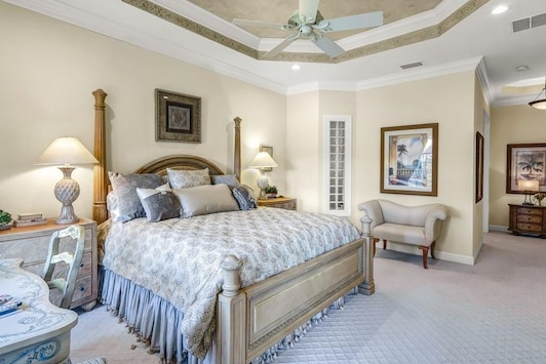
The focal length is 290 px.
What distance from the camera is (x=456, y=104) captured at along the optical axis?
4170 mm

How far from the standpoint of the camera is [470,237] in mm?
4136

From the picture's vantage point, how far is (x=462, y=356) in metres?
2.19

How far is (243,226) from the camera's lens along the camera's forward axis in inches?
105

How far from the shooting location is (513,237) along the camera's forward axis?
225 inches

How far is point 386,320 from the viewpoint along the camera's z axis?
2.70 m

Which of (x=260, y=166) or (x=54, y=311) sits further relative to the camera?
(x=260, y=166)

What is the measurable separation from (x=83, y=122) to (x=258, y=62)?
249 centimetres

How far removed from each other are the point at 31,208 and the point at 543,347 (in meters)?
4.62

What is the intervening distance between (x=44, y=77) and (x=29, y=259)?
173 centimetres

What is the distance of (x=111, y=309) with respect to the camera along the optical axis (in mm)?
2843

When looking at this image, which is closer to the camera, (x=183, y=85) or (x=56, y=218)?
(x=56, y=218)

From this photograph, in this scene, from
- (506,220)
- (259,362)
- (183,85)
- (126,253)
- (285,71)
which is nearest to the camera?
(259,362)

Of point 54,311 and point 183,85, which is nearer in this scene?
point 54,311

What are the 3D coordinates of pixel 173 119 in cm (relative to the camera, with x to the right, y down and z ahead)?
(-134, -86, 386)

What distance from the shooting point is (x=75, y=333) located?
2.47 metres

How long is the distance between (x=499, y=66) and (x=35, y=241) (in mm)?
6100

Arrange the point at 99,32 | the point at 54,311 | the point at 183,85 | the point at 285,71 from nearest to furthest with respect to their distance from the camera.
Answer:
the point at 54,311 < the point at 99,32 < the point at 183,85 < the point at 285,71

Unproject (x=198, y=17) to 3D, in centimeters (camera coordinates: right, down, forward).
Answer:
(-88, -195, 332)

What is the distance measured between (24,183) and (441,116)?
17.4ft

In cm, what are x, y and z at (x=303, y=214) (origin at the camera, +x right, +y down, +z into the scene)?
(35, 37, 327)

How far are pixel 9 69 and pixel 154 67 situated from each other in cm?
143

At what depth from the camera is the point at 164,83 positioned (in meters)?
3.75
